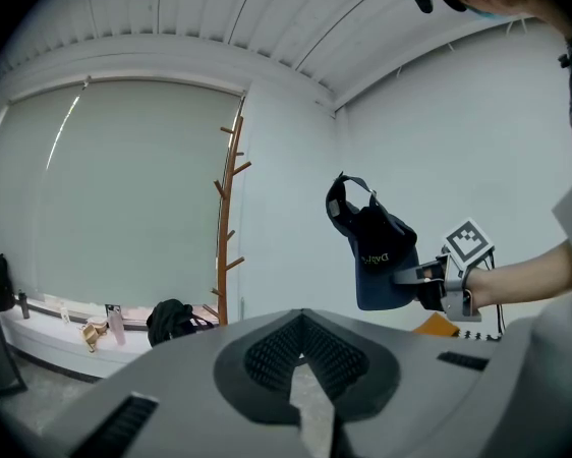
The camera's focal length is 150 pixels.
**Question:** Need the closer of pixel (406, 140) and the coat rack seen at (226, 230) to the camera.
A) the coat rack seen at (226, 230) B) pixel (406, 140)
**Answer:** A

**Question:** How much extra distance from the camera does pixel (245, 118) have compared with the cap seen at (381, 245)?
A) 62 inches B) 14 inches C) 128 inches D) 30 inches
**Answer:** D

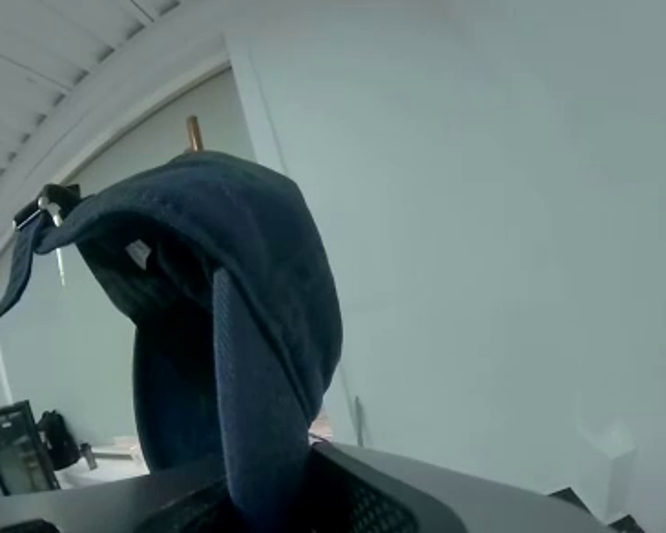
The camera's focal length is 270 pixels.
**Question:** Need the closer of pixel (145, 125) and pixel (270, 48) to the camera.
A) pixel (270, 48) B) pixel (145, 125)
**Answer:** A

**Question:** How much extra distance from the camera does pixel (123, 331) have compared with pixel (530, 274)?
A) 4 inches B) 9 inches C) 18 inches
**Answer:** C

